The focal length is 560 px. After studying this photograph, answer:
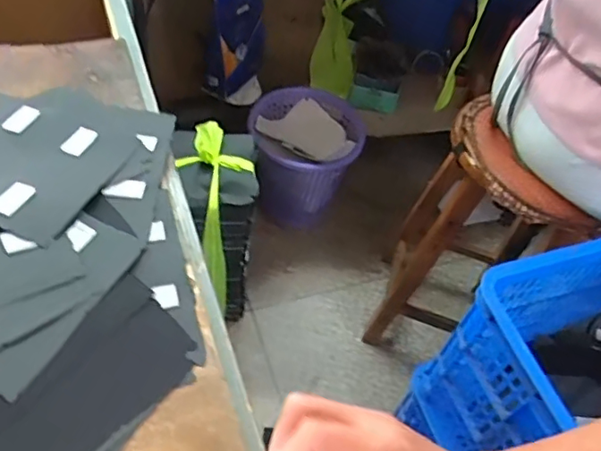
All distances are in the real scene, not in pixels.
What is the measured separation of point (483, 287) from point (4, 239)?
548 mm

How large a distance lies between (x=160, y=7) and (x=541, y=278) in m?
1.297

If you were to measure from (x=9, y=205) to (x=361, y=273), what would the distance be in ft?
3.478

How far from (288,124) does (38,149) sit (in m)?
0.921

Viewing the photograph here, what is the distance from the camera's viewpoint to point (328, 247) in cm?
150.3

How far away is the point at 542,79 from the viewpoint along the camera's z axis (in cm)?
77.9

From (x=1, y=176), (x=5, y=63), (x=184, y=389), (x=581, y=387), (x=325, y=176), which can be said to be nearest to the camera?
(x=184, y=389)

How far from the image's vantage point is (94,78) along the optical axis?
65.4 centimetres

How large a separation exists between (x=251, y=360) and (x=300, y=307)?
174mm

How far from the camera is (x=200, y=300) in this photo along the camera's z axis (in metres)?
0.481

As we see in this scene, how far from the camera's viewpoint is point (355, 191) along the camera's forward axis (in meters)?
1.498

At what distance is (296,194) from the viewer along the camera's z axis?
4.684ft

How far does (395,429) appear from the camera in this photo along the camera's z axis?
277 millimetres

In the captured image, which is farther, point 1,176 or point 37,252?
point 1,176

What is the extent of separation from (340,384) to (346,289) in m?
0.236

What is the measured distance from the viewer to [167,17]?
63.51 inches

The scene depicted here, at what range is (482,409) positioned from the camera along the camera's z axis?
0.787 meters

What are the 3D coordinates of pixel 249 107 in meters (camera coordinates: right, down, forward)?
(-0.144, -0.325, 1.548)

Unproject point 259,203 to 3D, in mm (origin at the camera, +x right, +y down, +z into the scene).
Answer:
(-108, -58, 1468)

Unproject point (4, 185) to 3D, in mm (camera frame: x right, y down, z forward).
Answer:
(-272, -36, 505)

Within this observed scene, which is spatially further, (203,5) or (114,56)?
(203,5)

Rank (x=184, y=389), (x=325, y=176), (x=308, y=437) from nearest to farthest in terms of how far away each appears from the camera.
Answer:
(x=308, y=437) < (x=184, y=389) < (x=325, y=176)

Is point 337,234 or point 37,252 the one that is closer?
point 37,252
